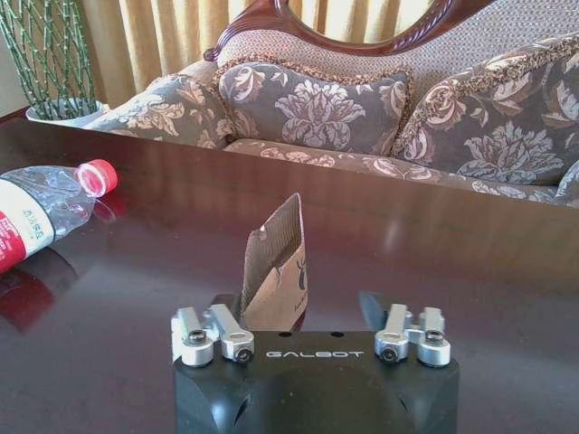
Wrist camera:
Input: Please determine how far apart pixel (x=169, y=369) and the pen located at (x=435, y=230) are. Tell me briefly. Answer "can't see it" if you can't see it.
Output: can't see it
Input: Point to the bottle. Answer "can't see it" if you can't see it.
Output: (x=41, y=212)
